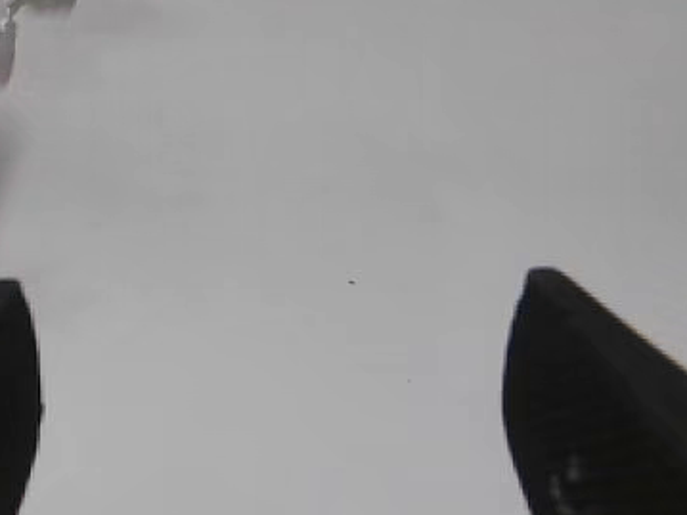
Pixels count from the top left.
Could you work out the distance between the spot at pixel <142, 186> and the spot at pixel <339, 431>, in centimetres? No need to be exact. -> 13 centimetres
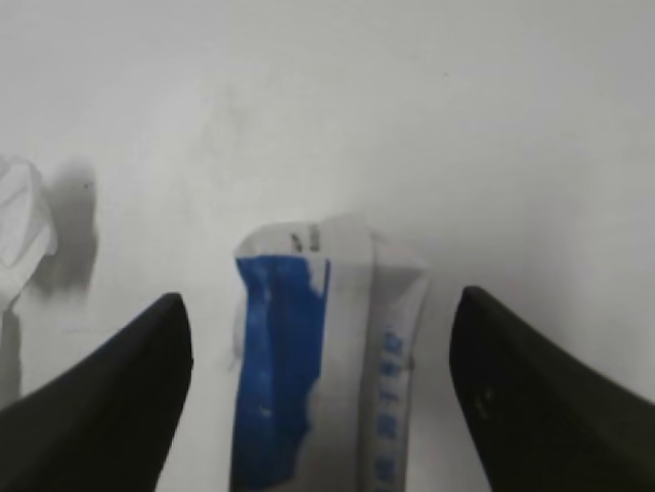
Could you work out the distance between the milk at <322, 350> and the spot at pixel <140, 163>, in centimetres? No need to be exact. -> 13 centimetres
